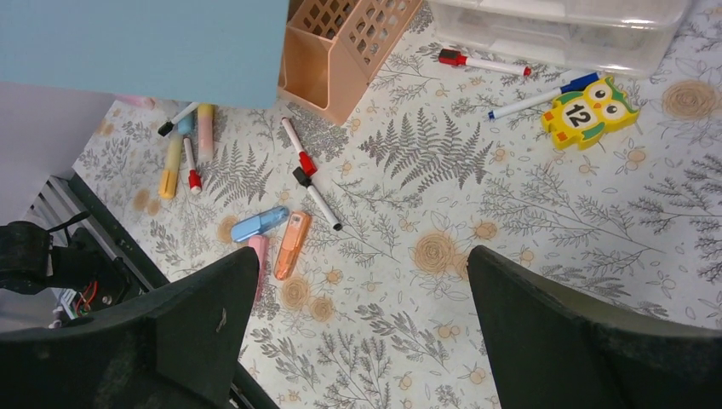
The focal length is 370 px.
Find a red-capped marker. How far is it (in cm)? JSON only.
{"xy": [449, 55], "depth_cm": 42.5}
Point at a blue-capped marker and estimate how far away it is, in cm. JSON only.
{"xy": [577, 84], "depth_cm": 35.4}
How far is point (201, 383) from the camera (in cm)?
9.8
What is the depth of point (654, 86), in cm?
33.8
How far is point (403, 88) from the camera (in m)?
0.45
